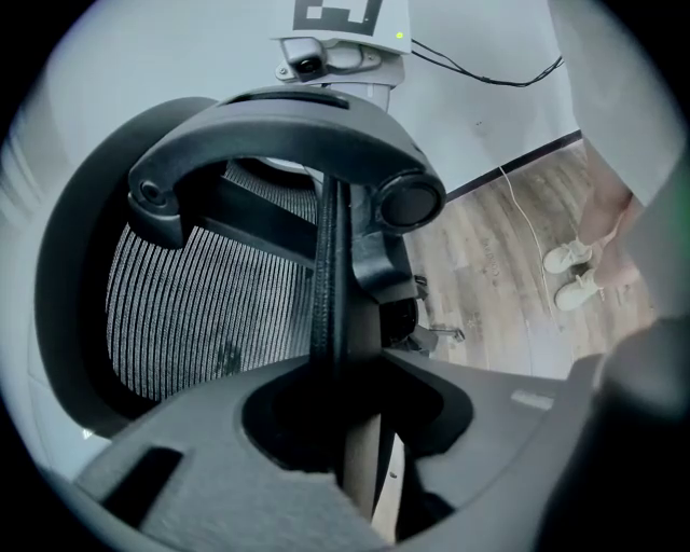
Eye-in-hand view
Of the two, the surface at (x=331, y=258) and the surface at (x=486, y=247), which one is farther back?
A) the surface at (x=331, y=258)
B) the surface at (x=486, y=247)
B
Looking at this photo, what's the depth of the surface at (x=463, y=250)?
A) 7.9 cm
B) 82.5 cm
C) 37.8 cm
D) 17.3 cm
B
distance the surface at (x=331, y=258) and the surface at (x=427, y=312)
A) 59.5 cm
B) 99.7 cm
B
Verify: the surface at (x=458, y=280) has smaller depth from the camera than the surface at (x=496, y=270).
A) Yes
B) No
B
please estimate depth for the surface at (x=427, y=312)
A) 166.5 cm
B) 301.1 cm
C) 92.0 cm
C
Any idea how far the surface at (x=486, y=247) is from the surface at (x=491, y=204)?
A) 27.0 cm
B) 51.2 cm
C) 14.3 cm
A
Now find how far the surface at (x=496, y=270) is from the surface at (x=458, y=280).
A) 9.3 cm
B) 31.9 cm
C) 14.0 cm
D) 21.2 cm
D
